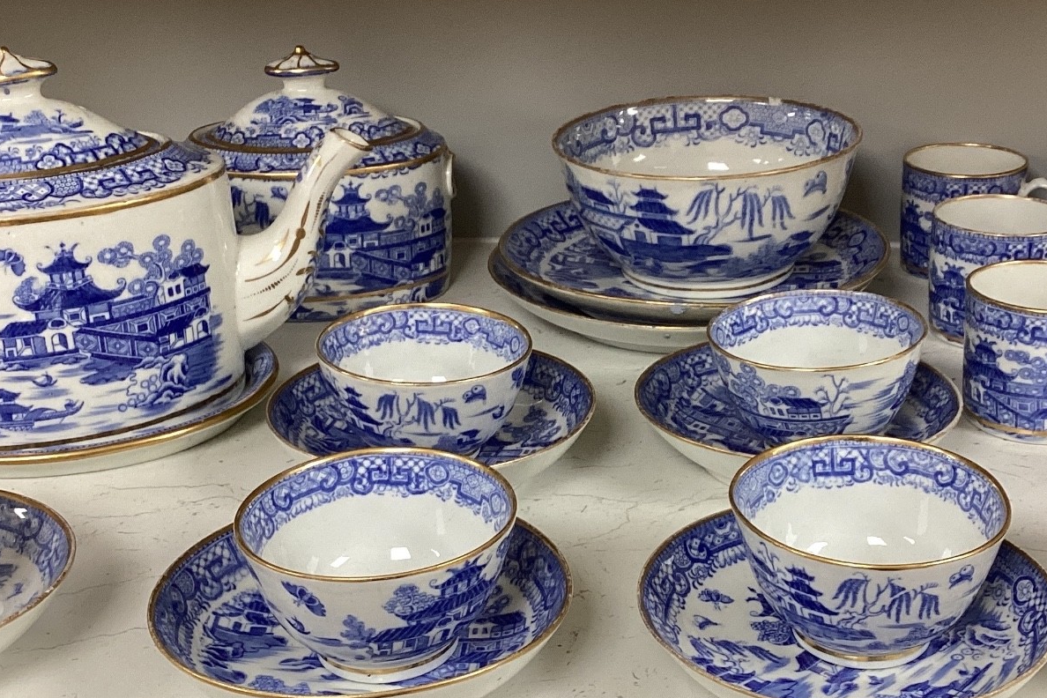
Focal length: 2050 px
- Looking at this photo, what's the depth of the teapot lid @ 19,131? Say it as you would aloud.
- Eighty-seven centimetres
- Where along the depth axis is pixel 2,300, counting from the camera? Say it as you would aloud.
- Eighty-five centimetres
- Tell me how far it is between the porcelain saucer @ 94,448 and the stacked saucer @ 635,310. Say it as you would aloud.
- Twenty-seven centimetres
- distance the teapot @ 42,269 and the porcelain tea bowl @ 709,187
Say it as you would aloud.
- Thirty-one centimetres
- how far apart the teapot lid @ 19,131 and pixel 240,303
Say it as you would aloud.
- Twelve centimetres
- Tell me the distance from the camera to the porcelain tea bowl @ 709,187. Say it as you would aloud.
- Ninety-seven centimetres
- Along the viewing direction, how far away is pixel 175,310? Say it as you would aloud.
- Eighty-nine centimetres
